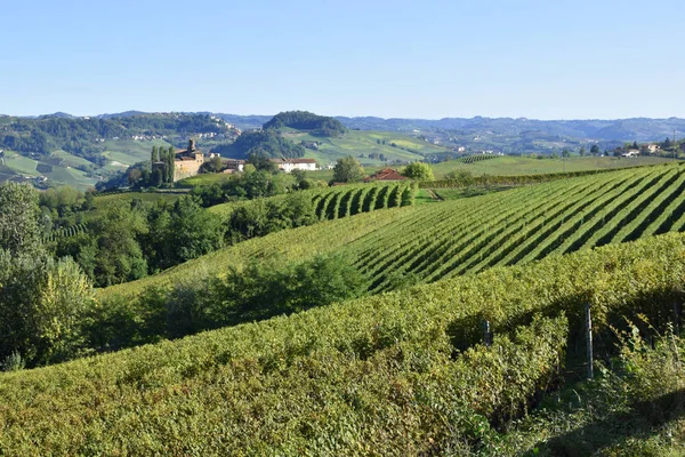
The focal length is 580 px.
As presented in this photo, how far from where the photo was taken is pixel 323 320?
2197cm

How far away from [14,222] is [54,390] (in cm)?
4762

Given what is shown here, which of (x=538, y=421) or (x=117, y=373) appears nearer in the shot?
(x=538, y=421)

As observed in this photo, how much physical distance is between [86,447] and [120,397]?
4.91 meters

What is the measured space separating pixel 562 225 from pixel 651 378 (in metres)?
35.3

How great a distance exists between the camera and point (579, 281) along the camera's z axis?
17.0 metres

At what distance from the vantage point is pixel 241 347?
760 inches

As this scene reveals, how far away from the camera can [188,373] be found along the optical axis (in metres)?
19.2

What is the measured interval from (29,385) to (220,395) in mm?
13306

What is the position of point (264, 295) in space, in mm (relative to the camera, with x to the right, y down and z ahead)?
(-5069, 4329, 37344)

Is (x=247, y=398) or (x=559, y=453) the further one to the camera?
(x=247, y=398)

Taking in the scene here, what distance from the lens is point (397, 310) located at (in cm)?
2028

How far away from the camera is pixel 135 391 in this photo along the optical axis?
58.6ft

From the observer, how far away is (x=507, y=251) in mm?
40438

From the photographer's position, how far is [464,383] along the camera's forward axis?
35.5 ft

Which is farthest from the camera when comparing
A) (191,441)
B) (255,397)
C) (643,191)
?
(643,191)

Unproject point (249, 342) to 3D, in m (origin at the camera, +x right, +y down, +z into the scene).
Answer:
(-3.25, 3.96, 20.09)

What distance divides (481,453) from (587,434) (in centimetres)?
172

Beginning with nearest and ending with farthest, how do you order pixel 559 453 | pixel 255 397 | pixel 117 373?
pixel 559 453, pixel 255 397, pixel 117 373

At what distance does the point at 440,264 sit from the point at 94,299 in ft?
81.9

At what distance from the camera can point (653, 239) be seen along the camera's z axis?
26.0 m

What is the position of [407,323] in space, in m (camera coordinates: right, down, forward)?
(1.89, 2.80, 16.89)

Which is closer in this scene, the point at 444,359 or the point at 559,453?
the point at 559,453
